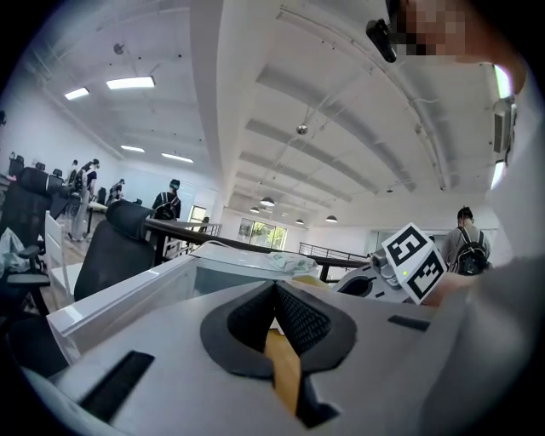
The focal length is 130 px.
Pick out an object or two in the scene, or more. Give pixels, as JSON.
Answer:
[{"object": "open microwave", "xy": [238, 255]}]

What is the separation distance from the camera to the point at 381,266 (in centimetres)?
15.7

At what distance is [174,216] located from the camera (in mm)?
1677

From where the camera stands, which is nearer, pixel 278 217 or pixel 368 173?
pixel 368 173

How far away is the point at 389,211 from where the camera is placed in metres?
4.400

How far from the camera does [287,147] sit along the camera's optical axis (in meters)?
3.626

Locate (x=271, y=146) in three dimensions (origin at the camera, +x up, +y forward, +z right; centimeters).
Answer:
(227.2, 377.0, -8.2)

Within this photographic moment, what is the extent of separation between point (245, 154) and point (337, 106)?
340.0 centimetres

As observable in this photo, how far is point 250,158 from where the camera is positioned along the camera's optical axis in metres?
4.495

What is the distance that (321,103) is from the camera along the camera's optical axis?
1.521 metres

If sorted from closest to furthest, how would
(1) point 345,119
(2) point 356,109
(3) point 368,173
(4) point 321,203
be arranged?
1. (2) point 356,109
2. (1) point 345,119
3. (3) point 368,173
4. (4) point 321,203

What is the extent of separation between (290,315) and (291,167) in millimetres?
5097

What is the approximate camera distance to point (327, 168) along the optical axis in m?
4.162

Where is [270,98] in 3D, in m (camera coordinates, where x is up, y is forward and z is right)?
(2.531, 2.148, -0.073)

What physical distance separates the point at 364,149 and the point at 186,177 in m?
6.299

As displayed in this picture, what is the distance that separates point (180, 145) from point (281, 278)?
5807 mm

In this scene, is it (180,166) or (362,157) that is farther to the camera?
(180,166)

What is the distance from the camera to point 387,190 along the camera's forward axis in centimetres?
397.1
